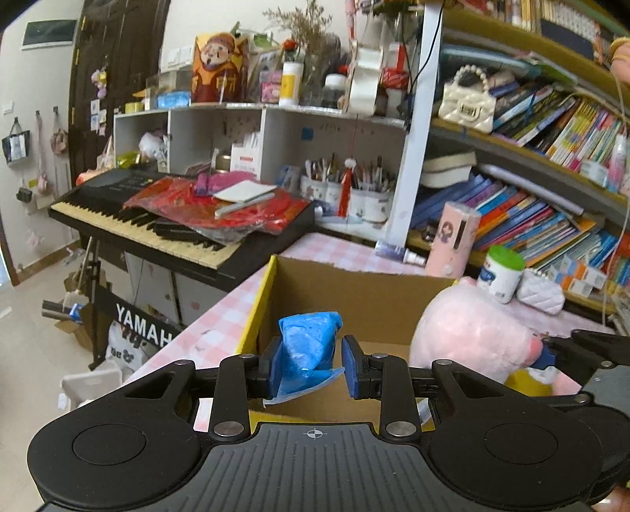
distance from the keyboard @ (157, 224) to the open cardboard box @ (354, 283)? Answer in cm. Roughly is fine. 45 centimetres
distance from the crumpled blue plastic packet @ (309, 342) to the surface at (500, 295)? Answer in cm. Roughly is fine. 56 centimetres
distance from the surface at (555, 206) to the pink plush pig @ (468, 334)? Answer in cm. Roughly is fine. 69 centimetres
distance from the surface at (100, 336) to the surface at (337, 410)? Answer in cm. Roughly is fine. 127 centimetres
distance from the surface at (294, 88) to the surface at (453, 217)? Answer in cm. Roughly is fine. 52 centimetres
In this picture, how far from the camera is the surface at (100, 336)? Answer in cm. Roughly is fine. 106 centimetres
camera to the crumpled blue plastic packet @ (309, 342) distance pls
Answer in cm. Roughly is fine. 13 centimetres
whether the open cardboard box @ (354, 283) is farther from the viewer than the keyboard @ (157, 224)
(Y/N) N
